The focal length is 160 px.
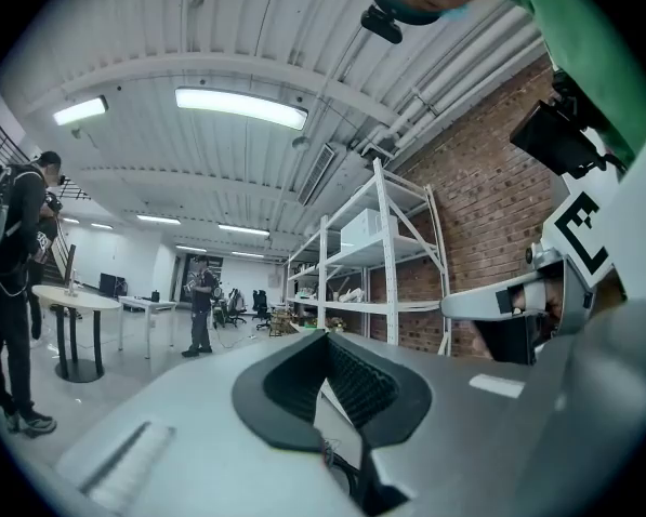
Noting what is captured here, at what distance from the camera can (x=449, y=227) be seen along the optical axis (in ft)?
3.65

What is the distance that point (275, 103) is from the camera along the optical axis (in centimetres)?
97.8

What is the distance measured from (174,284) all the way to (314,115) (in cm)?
744.4

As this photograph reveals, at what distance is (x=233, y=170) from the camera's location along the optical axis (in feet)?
7.38

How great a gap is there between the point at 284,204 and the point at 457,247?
3170 mm

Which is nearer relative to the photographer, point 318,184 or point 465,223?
point 465,223

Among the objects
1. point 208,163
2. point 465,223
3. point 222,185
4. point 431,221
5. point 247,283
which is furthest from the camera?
point 247,283

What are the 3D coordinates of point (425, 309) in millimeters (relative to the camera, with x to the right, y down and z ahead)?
(618, 315, 869)

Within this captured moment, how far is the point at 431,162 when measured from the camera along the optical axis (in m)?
1.26

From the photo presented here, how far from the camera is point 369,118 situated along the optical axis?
144.7 centimetres

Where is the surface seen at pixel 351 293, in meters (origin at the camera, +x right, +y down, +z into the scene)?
(0.224, 0.283, 1.279)

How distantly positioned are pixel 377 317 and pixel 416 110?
2085mm

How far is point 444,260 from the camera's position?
1.06 m

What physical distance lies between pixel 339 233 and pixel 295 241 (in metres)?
3.33

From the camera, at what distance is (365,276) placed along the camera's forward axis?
1.96 m

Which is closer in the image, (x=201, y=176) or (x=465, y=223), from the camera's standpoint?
(x=465, y=223)

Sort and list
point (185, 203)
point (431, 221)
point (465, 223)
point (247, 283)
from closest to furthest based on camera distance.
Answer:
point (465, 223) → point (431, 221) → point (185, 203) → point (247, 283)

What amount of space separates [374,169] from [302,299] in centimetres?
198.0

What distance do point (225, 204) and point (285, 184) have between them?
1759mm

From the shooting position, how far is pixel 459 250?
1028mm

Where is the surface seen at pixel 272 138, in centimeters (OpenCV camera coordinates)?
(-65.9, -154.1, 175.1)

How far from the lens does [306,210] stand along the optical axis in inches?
141.19

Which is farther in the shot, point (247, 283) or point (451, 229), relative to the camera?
point (247, 283)
